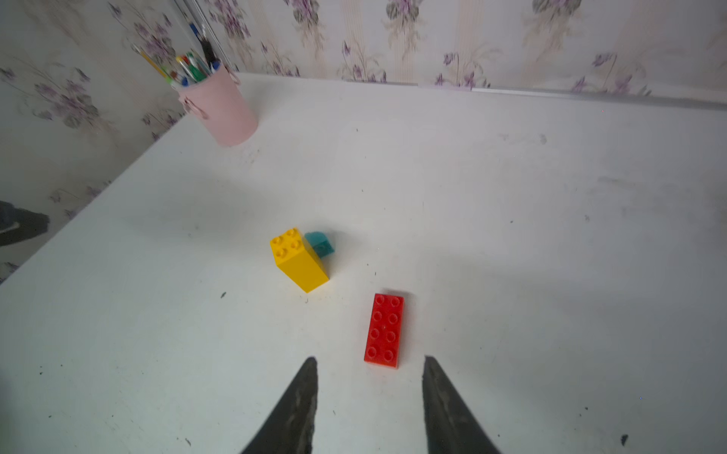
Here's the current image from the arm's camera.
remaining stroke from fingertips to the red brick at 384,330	13 cm.
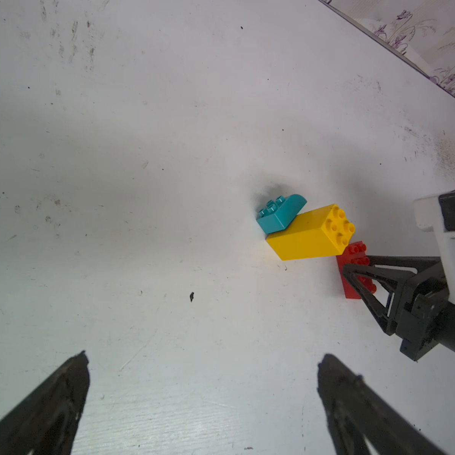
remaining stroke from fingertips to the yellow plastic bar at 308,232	14 cm.
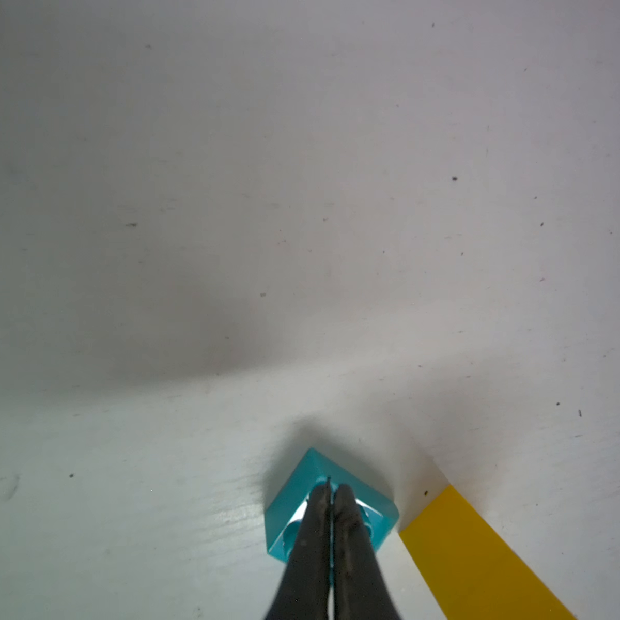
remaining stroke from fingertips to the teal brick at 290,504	2 cm.
